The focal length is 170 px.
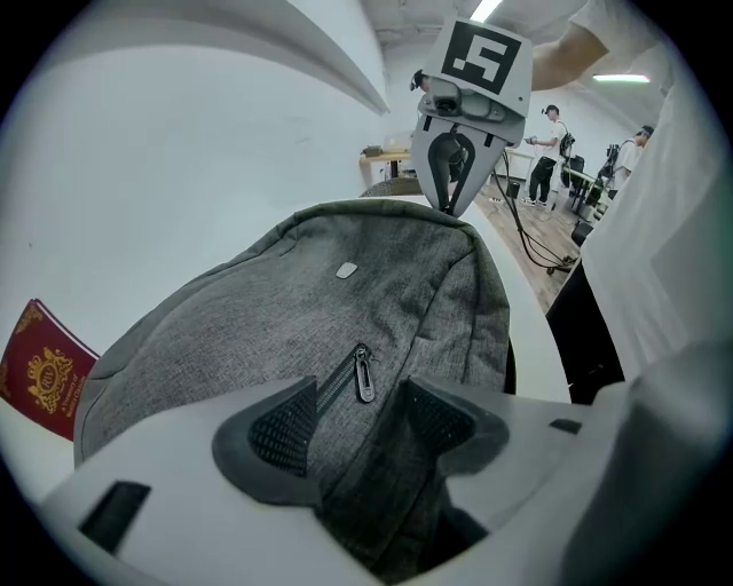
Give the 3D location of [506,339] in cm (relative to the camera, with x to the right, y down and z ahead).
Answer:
(10.7, 3.6, 10.8)

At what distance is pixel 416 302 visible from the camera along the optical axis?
145 millimetres

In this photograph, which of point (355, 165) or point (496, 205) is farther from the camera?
point (496, 205)

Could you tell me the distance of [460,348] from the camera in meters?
0.111

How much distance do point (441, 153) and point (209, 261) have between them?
1.646 ft

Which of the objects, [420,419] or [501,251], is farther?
[501,251]

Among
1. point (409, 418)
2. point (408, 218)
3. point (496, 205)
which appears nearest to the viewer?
point (409, 418)

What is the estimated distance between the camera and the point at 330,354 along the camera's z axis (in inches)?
4.83

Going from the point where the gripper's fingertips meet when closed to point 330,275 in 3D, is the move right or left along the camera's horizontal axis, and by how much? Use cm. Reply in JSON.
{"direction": "left", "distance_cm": 4.7}

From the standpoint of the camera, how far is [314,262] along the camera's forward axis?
0.205 m

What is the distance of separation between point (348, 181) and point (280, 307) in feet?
4.487

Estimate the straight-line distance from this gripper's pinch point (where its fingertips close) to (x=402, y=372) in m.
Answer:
0.017

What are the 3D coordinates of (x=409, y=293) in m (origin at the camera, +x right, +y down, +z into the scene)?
(0.038, 0.001, 0.151)

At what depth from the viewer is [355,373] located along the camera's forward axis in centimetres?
11.5

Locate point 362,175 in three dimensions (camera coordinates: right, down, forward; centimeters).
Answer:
(-3.7, -116.4, 152.4)

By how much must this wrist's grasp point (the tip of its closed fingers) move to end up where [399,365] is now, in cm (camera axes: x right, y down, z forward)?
(1.5, -0.2, 0.6)

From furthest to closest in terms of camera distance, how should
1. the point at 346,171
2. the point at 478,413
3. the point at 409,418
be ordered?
the point at 346,171, the point at 409,418, the point at 478,413

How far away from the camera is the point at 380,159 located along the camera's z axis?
4.573 feet

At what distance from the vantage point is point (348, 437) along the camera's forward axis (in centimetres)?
8.5

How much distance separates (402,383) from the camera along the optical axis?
0.356 ft

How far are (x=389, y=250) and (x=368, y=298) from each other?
0.062m

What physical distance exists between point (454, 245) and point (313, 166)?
2.904ft

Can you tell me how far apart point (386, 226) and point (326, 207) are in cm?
9.7

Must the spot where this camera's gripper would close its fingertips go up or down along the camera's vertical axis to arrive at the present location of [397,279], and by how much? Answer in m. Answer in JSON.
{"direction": "up", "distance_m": 0.066}

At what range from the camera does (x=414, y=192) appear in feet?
2.796

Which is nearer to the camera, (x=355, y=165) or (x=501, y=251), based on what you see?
(x=501, y=251)
